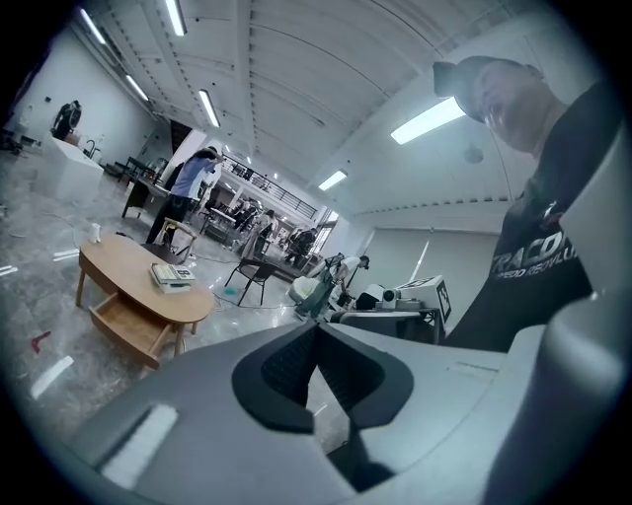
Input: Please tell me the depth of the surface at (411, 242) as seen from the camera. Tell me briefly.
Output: That's 2.86 m.
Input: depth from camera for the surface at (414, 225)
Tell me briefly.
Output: Depth: 2.82 m.
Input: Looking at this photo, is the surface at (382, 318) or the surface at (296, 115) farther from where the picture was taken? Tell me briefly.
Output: The surface at (296, 115) is further.
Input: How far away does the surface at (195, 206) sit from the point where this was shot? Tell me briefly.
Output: Its depth is about 3.70 m.
